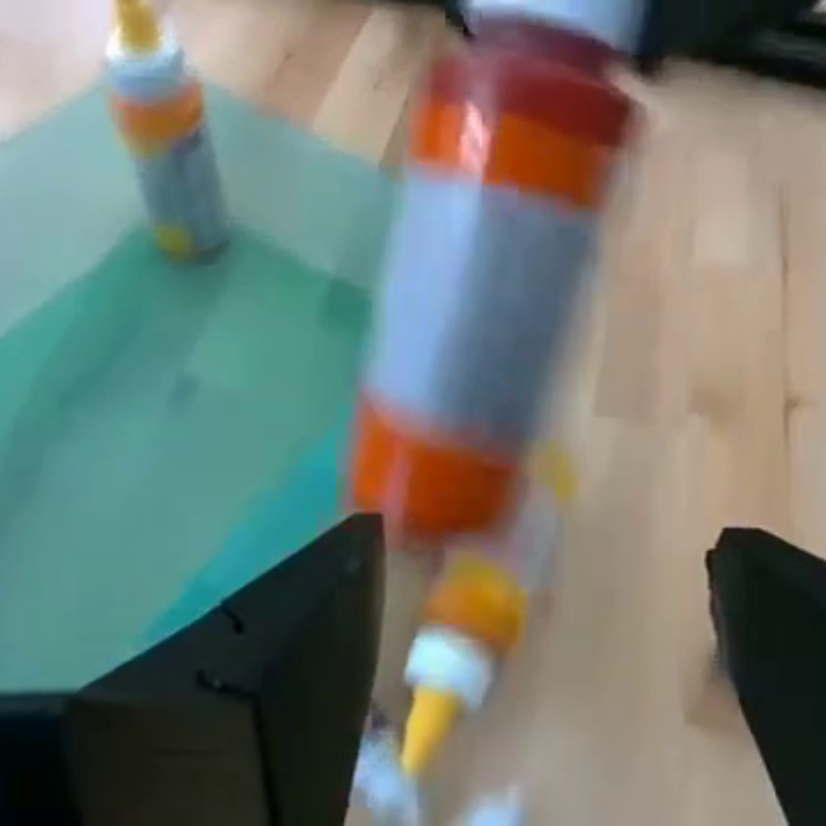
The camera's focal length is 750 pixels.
A rope from the camera is just long enough to reach the large red food coloring bottle @ (519, 118). Would it reach the white cap @ (448, 664) too?
A: yes B: no
B: no
When rendering a z-buffer whose values increase with distance from the camera, which has the larger value, the large red food coloring bottle @ (519, 118) or the white cap @ (448, 664)?
A: the white cap B: the large red food coloring bottle
A: the white cap
